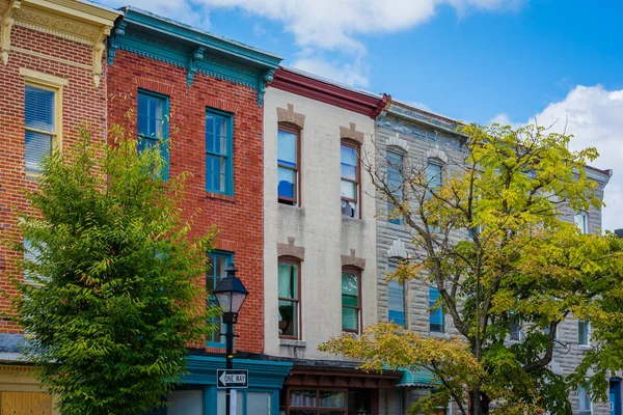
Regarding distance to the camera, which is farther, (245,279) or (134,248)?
(245,279)

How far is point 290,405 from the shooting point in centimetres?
2681

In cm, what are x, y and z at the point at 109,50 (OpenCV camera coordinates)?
(-462, -360, 2389)

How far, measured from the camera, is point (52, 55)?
22609mm

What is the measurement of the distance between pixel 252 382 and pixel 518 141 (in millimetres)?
8723

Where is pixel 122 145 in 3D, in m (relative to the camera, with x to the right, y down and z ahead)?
(-3.50, -1.14, 19.30)

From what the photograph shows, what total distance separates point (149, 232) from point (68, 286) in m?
1.68

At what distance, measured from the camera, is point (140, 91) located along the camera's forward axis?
24719 mm

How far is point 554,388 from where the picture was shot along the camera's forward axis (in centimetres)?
2672

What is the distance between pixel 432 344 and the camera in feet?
73.8

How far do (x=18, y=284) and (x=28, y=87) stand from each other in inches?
228

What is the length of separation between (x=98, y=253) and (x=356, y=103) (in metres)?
13.5

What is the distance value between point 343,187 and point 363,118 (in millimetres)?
2254

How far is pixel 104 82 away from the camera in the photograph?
23.5 meters

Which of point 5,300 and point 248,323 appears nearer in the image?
point 5,300

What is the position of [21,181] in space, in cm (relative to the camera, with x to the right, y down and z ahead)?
(-602, -55, 2167)

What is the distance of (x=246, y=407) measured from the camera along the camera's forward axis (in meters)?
25.2

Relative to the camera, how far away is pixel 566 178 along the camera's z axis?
84.3 feet

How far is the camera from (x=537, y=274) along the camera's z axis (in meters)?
23.6

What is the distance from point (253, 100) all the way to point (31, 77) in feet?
21.7

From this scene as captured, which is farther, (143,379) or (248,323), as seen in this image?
(248,323)
